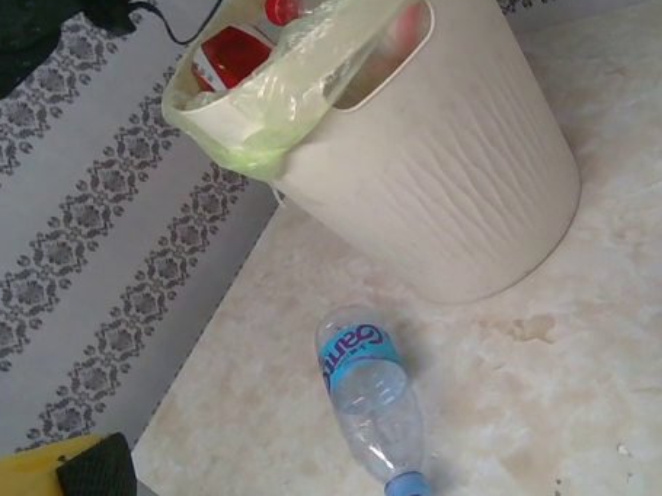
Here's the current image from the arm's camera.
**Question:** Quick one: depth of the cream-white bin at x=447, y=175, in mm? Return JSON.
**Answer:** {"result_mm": 424}

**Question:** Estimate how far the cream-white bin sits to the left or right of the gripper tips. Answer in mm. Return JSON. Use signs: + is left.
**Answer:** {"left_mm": -30}

